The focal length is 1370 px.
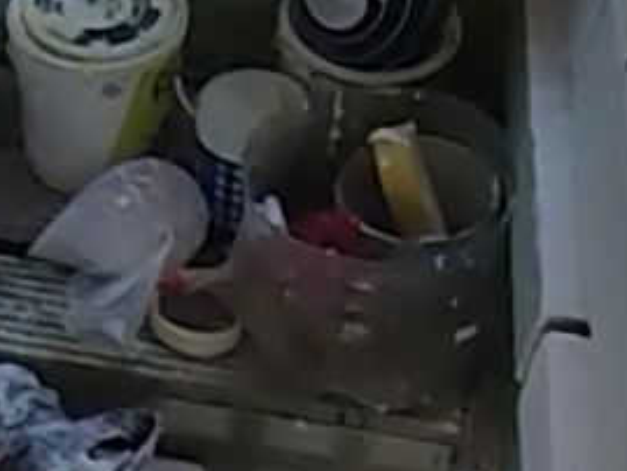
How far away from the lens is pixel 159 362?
48.59 inches

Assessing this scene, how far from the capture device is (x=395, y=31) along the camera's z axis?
1.232m

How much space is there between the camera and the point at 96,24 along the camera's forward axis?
4.225 feet

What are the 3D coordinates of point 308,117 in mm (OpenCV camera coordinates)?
(-5, -107, 1252)

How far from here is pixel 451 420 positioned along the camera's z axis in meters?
1.241

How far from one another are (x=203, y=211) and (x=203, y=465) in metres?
0.240

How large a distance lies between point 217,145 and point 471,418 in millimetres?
342

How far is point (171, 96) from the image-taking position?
130.9 centimetres

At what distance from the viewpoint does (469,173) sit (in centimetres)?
121.4

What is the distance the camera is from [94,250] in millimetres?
1290

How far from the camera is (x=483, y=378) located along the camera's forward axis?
1.239 metres

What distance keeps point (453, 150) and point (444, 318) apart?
16.4 centimetres

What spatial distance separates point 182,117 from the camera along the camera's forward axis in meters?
1.319

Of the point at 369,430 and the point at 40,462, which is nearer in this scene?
the point at 40,462

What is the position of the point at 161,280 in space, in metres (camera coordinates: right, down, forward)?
(-0.138, 0.042, 1.248)

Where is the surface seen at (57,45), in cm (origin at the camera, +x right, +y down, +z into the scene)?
(-23.9, -17.8, 126.4)

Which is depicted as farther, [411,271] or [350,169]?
[350,169]

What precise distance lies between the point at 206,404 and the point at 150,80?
30.7 cm

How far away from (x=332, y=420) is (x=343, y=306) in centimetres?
15.0

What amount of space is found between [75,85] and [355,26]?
0.267 meters
